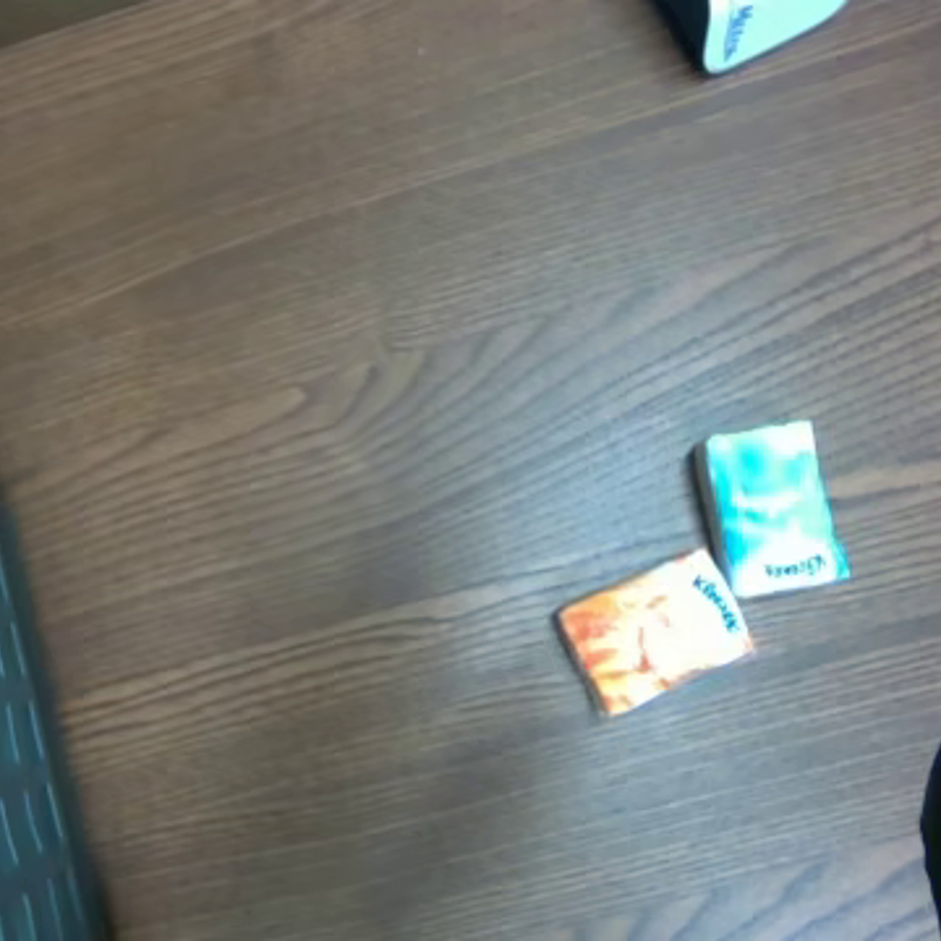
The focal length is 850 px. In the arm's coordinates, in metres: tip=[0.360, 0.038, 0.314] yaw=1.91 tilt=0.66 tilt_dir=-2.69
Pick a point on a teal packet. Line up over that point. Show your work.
Teal packet: pixel (780, 552)
Going straight down, the gripper lands at: (475, 673)
Error right in the picture ≈ 0.135 m
Error up in the picture ≈ 0.055 m
Picture right, in the arm's axes = (cos(yaw), sin(yaw)) = (cos(1.91), sin(1.91)) = (-0.333, 0.943)
Picture up, in the arm's axes = (-sin(yaw), cos(yaw)) = (-0.943, -0.333)
Move = error right · picture right + error up · picture up = 0.135 · (-0.333, 0.943) + 0.055 · (-0.943, -0.333) = (-0.097, 0.109) m
Goal = tip + move = (0.360, 0.038) + (-0.097, 0.109) = (0.263, 0.147) m
Length of the move = √((-0.097)² + 0.109²) = 0.146 m
Lined up already (within 0.02 m)? 0.146 ≥ 0.02, so no
